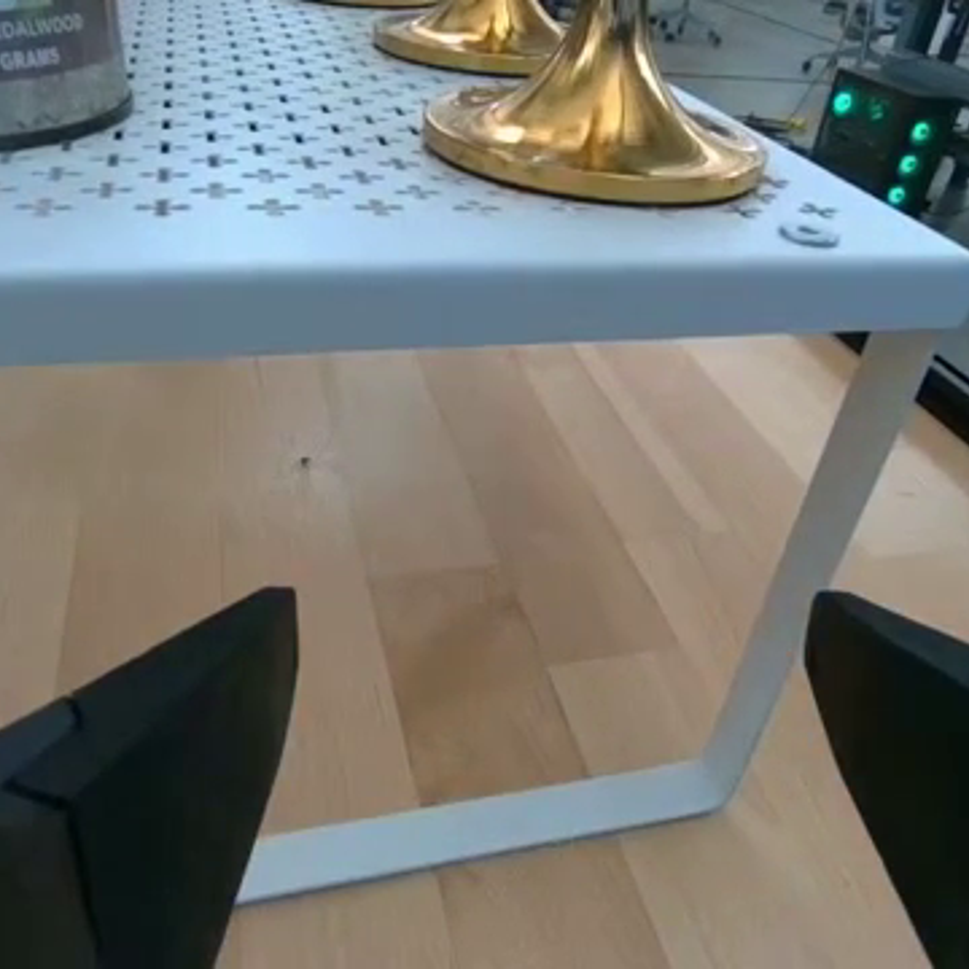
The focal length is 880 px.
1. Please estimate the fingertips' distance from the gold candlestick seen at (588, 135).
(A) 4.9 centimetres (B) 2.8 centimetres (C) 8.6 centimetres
(C) 8.6 centimetres
